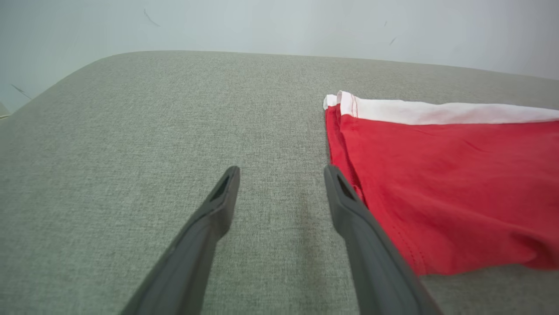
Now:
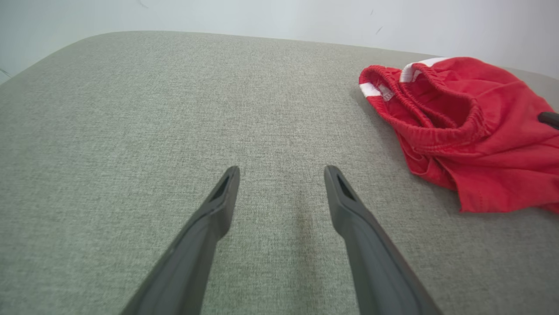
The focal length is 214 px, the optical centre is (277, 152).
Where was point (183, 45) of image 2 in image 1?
[196, 67]
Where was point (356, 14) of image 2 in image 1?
[368, 25]
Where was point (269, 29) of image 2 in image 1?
[280, 43]
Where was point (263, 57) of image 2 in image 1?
[279, 79]
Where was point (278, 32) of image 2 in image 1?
[289, 46]
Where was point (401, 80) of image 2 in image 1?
moved
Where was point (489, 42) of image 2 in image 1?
[506, 49]
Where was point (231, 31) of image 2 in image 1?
[241, 47]
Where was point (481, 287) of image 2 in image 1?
out of view
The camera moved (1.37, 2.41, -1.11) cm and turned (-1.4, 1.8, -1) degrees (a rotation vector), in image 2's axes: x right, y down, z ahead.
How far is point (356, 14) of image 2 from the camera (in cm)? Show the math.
In image 1: (368, 25)
Lens distortion: small
With the camera's turn undone = (368, 25) rotated by (1.4, -1.8, 1) degrees = (364, 21)
Shift in x = 364 - 356 = 8 px, too small to triangulate
Depth by eye ~ 46.9 cm
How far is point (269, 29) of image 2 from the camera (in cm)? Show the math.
In image 1: (280, 43)
Lens distortion: small
With the camera's turn undone = (280, 43) rotated by (1.4, -1.8, 1) degrees = (275, 36)
Shift in y = 36 - 29 = 7 px, too small to triangulate
Depth by eye ~ 48.1 cm
